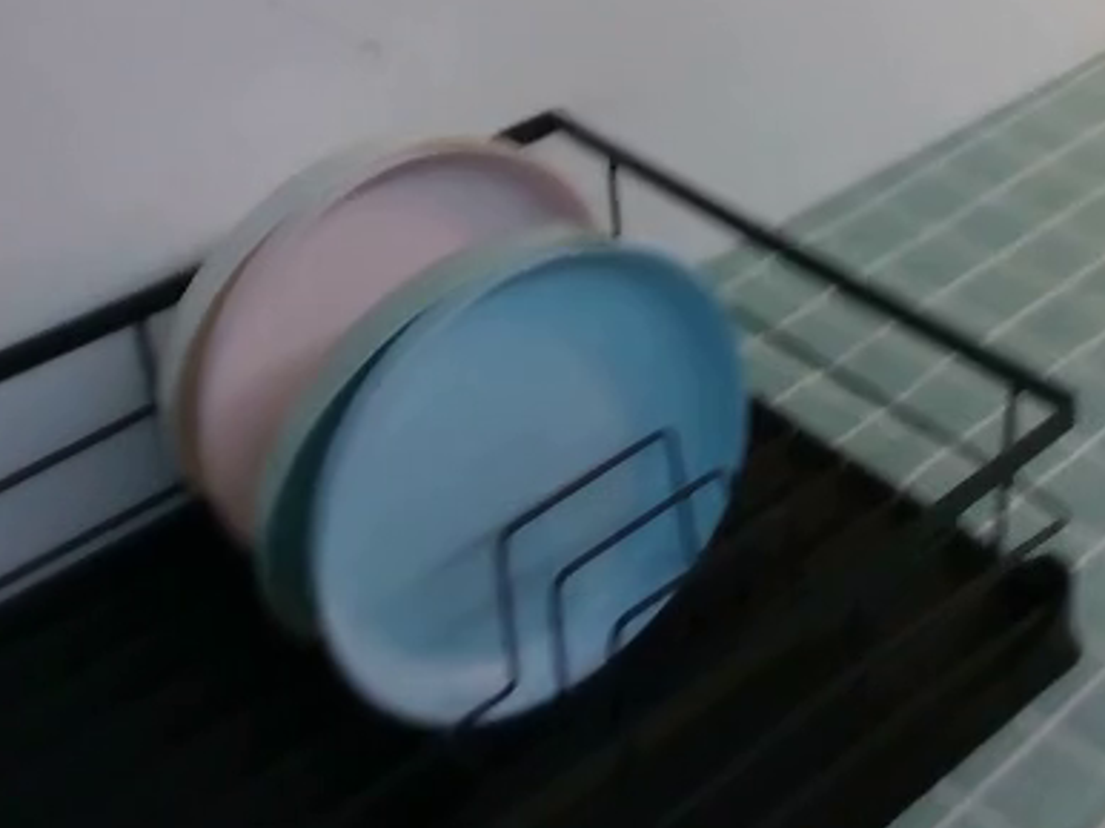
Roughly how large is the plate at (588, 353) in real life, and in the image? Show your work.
Actual size: about 17.5 cm
Opposite edges: (338, 663), (709, 292)
Apparent size = sqrt((709 - 338)^2 + (663 - 292)^2) = 525 px
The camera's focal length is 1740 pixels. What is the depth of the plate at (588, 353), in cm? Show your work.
Distance = focal length * actual size / apparent size = 1740 * 17.5 / 525 = 58.0 cm
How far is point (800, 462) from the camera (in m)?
0.746
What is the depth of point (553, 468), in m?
0.614
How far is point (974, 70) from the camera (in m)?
1.029
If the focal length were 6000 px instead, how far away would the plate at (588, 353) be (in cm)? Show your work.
Distance = focal length * actual size / apparent size = 6000 * 17.5 / 525 = 200.0 cm
